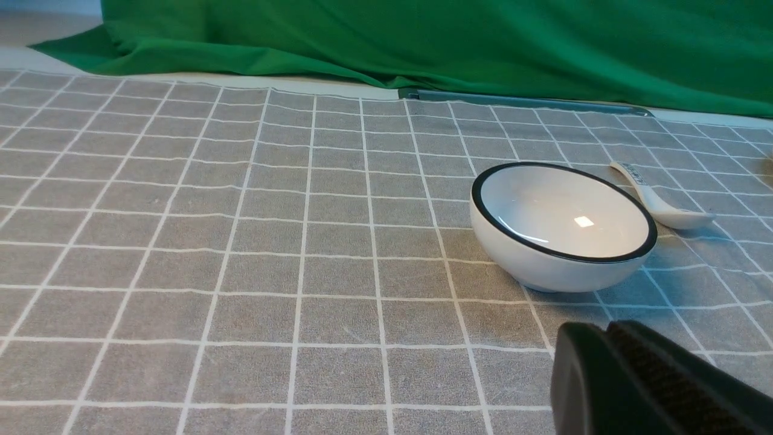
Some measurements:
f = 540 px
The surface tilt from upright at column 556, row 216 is 62 deg.
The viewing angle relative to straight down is 56 deg.
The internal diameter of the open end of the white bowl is 10 centimeters.
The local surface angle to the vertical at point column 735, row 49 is 5 deg.
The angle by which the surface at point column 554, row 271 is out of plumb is 15 deg.
